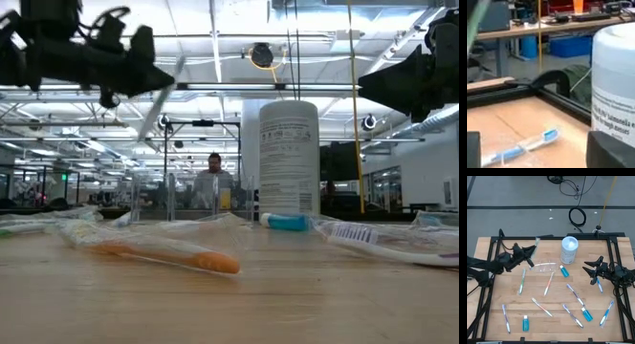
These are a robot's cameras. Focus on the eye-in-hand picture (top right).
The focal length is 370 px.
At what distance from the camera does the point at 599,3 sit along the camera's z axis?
126.94 inches

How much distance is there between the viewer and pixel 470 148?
0.089 meters

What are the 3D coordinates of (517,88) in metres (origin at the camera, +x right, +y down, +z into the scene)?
(-0.078, 0.010, 0.808)

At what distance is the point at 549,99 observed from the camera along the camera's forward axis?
2.507ft

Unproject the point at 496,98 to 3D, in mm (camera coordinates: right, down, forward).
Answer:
(-118, 31, 772)

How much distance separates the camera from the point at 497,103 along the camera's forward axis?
0.772 m

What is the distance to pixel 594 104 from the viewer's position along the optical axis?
0.243 metres

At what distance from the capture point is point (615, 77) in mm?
216

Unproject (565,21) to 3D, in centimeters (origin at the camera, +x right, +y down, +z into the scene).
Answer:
(9.5, -45.8, 273.0)

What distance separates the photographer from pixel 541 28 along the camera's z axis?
241.7cm

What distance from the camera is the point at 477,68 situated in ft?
11.484

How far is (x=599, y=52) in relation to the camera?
0.230 m
